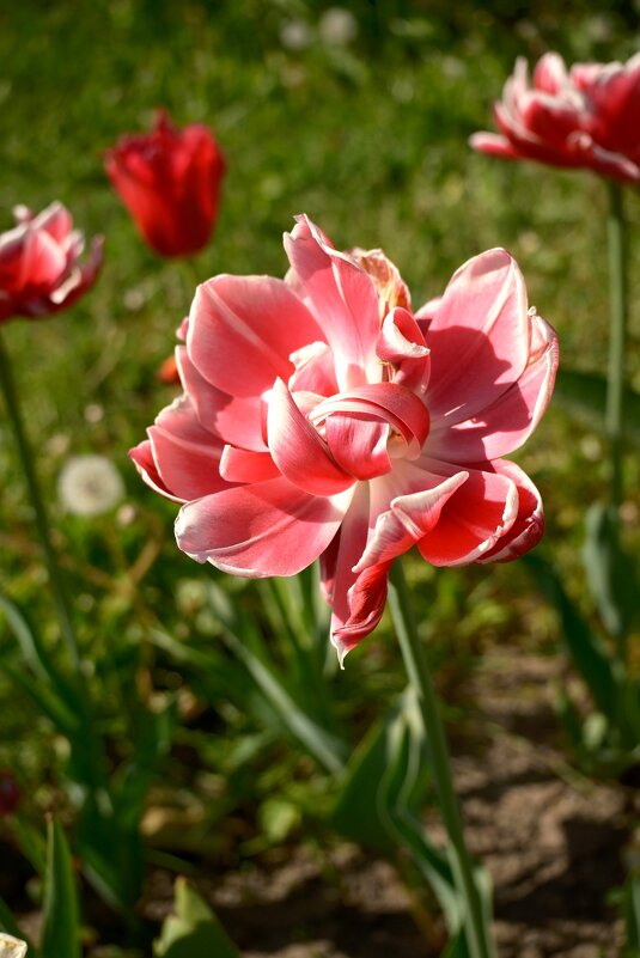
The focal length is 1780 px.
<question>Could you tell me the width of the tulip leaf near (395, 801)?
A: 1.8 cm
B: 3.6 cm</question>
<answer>B</answer>
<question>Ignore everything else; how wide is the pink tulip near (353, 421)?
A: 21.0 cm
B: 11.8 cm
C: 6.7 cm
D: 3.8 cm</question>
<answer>B</answer>
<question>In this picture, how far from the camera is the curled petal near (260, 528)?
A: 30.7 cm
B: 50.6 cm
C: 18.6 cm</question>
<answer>B</answer>
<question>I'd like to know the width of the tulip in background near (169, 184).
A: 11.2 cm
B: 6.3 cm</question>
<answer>B</answer>
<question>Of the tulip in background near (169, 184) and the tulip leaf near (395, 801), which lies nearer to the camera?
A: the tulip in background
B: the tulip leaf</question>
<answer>B</answer>
